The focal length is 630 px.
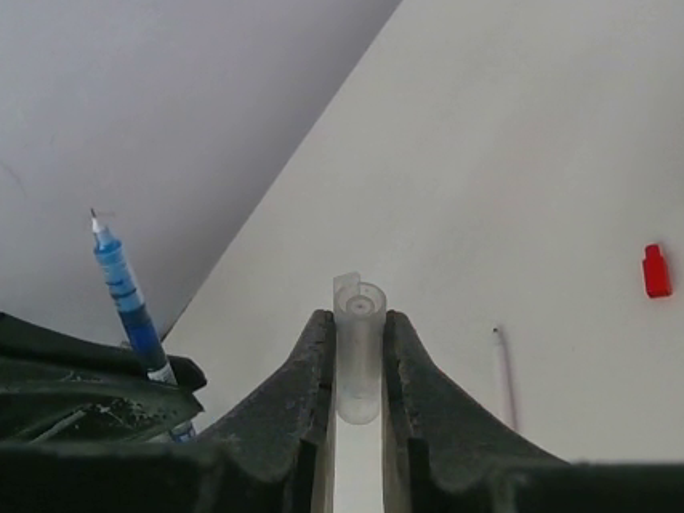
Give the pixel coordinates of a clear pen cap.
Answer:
[359,345]

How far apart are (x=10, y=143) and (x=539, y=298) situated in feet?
1.743

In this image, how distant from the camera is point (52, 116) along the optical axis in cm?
64.8

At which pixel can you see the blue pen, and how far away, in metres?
(125, 292), 0.212 metres

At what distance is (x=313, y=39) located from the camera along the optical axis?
0.770 m

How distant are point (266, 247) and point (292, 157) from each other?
0.119m

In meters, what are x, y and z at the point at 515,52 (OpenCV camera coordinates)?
(0.162, -0.191, 0.575)

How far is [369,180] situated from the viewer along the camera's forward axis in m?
0.621

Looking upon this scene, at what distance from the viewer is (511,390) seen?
0.420 metres

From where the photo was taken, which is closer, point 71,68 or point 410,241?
point 410,241

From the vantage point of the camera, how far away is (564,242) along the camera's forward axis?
0.446 meters

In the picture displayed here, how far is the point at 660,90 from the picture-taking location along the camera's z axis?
1.486 feet

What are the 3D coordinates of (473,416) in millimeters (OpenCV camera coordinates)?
(18, 22, 86)

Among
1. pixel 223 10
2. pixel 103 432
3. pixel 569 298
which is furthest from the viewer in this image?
pixel 223 10

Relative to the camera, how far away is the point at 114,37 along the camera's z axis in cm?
65.2

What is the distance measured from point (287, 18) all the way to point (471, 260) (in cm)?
41.5

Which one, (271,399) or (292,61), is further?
(292,61)

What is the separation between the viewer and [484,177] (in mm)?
526

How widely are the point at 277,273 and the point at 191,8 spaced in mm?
305
